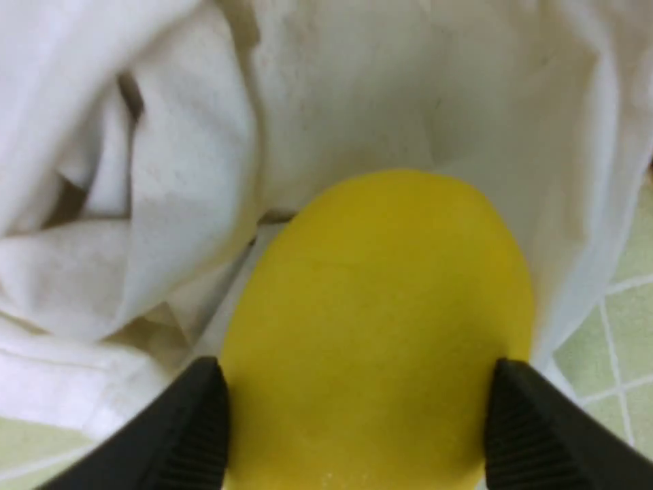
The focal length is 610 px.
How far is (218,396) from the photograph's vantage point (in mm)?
108

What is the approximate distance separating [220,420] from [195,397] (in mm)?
13

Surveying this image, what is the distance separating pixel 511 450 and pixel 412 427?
0.02m

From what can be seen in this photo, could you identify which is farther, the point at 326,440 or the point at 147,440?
the point at 326,440

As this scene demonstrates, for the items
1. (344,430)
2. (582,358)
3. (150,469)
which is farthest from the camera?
(582,358)

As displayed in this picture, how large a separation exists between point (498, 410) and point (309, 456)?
0.03 metres

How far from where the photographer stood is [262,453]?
4.35 inches

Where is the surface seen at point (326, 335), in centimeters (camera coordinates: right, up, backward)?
(0.0, -1.6, -11.1)

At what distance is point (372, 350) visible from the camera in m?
0.11

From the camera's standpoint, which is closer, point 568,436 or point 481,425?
point 568,436

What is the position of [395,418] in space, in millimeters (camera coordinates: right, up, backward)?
(12, -30, -107)

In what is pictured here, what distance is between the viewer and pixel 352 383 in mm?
108

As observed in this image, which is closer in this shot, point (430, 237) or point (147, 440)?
point (147, 440)

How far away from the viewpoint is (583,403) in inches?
9.69

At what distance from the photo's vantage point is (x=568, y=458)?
0.08 m

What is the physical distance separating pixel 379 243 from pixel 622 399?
0.18 m

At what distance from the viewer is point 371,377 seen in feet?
0.35

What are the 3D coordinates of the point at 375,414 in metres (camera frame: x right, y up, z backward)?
(0.008, -0.030, -0.106)

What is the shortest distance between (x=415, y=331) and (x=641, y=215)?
17.7cm

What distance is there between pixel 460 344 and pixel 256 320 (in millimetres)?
39

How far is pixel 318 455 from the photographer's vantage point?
10.6 centimetres

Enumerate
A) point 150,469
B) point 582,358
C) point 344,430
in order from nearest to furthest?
point 150,469 → point 344,430 → point 582,358

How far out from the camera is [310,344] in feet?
0.36
